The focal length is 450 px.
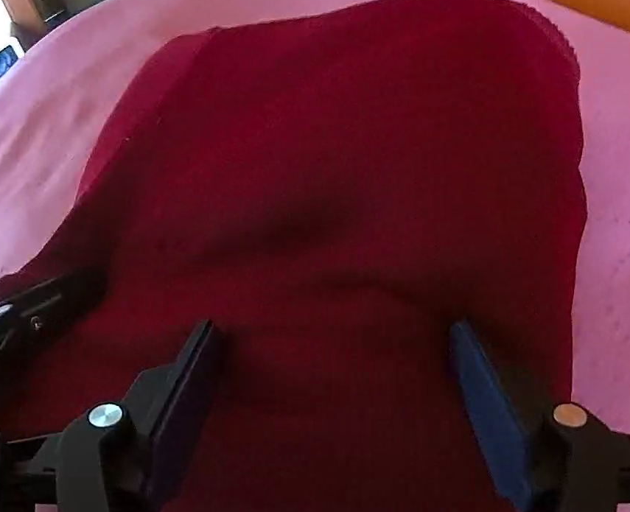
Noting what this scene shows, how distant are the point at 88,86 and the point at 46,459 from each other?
384 mm

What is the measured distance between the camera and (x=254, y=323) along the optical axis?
0.409ft

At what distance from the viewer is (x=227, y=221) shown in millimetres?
141

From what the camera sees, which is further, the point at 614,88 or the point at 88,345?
the point at 614,88

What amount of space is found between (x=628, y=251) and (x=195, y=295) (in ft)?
0.567

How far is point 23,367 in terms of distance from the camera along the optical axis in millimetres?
137

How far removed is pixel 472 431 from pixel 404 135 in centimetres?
8.7

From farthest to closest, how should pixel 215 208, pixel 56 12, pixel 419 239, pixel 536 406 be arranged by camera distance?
pixel 56 12 > pixel 215 208 > pixel 419 239 > pixel 536 406

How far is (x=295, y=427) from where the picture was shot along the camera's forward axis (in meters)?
0.107

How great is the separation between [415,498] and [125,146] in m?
0.161

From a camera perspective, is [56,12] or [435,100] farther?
[56,12]

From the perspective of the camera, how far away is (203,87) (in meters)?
0.174

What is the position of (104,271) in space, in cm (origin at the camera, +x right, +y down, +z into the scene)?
(-8.0, 0.7, 15.9)

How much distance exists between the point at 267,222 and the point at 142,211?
5.3cm

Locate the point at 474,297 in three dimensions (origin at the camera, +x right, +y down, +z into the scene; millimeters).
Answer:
(40, 11, 110)

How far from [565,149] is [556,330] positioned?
0.216ft

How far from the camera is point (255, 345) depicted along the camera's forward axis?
0.397 feet

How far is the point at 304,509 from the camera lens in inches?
3.80

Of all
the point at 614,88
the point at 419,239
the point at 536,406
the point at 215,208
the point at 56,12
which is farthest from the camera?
the point at 56,12

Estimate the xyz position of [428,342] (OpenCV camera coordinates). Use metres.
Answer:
(0.028, 0.022, 0.110)

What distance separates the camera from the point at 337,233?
12.8 cm

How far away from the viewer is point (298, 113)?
5.90 inches

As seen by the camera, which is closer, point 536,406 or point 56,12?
point 536,406
